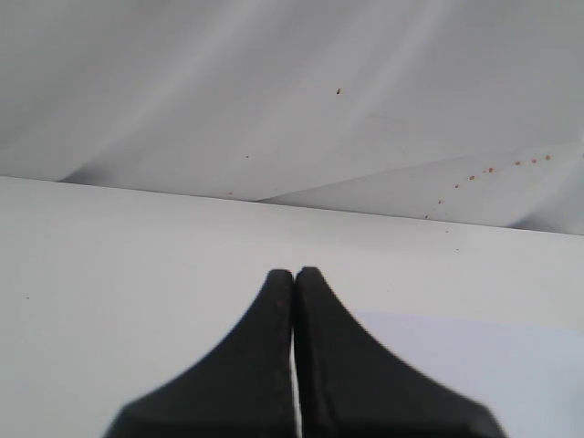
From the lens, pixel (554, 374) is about 45.5 centimetres away.
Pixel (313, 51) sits 59.0 centimetres from the camera.
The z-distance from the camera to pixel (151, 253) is 54.7 centimetres.
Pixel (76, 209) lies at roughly 61.5 centimetres from the camera.
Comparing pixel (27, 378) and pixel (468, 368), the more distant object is pixel (468, 368).
